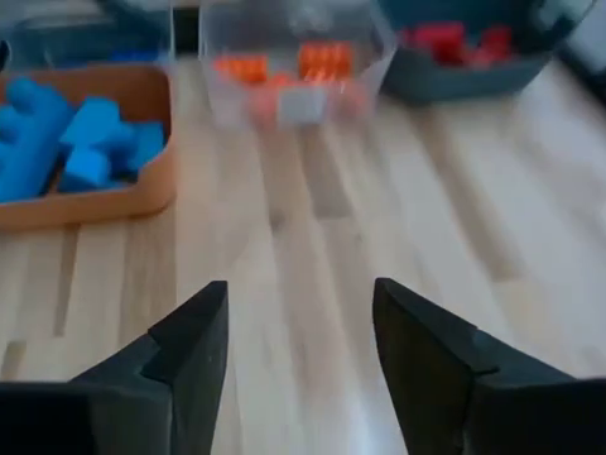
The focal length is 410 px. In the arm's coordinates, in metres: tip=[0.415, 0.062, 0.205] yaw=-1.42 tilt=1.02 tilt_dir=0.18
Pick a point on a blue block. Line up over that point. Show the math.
Blue block: pixel (17, 153)
Going straight down, the gripper lands at: (283, 448)
Error right in the image ≈ -0.229 m
Error up in the image ≈ 0.220 m
Image right, in the arm's axes = (cos(yaw), sin(yaw)) = (cos(-1.42), sin(-1.42)) = (0.150, -0.989)
Image up, in the arm's axes = (-sin(yaw), cos(yaw)) = (0.989, 0.150)
Move = error right × image right + error up × image up = -0.229 × (0.150, -0.989) + 0.220 × (0.989, 0.150) = (0.183, 0.259) m
New position = tip + move = (0.415, 0.062) + (0.183, 0.259) = (0.598, 0.321) m
Distance to move = √(0.183² + 0.259²) = 0.317 m
Lined up before moving (within 0.02 m)? 0.317 ≥ 0.02, so no
